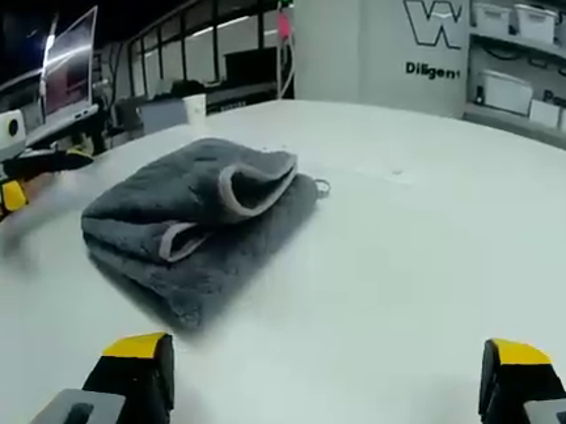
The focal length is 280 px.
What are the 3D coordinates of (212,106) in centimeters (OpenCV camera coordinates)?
(-62.5, -90.5, 223.0)

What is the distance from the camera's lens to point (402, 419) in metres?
0.096

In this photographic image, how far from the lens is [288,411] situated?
0.361ft

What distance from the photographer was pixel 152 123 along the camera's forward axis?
229.2cm

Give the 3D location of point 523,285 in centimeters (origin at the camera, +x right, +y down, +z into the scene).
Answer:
(18.3, 5.8, 14.8)

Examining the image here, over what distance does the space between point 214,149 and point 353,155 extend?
0.227 metres

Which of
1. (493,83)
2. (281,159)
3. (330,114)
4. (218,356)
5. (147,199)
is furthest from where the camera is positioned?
(493,83)

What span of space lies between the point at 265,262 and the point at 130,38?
6.697 meters

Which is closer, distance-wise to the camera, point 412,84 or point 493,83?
point 493,83

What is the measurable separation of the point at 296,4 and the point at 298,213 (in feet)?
9.331

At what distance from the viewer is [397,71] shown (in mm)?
2138

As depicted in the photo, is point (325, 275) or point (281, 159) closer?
point (325, 275)

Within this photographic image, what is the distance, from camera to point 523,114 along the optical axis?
1.336 metres

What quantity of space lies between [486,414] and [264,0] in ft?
13.630

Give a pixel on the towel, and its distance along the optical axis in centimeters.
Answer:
(193, 223), 17.3 centimeters

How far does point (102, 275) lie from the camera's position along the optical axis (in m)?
0.209

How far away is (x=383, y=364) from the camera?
12.6cm

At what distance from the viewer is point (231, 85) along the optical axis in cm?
248.7
